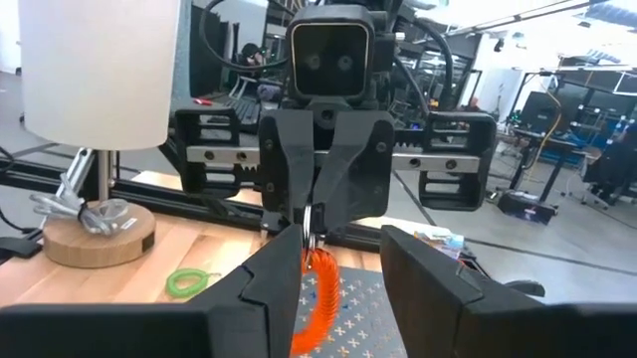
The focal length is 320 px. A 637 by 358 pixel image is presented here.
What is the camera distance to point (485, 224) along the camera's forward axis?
3372mm

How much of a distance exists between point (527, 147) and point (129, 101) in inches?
173.74

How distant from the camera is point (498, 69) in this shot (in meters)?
4.825

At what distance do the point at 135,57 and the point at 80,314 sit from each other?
404 millimetres

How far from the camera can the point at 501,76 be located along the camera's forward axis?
481.8cm

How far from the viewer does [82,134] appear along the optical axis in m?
0.363

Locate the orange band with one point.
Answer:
(316, 288)

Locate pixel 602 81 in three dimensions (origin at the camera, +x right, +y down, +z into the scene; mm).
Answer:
(3878, -1353, 4329)

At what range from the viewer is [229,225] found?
604 mm

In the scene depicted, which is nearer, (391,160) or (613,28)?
(391,160)

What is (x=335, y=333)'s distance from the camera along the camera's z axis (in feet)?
1.367

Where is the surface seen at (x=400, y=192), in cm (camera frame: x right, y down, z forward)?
(96.5, 13.1, 369.2)

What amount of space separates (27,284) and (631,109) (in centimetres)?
604.0

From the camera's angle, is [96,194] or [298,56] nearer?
[298,56]

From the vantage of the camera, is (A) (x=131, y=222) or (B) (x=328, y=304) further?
(A) (x=131, y=222)

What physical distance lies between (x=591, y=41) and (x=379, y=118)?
585.4 cm

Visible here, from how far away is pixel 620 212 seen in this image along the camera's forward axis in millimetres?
4796

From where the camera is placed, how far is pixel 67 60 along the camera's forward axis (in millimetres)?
338
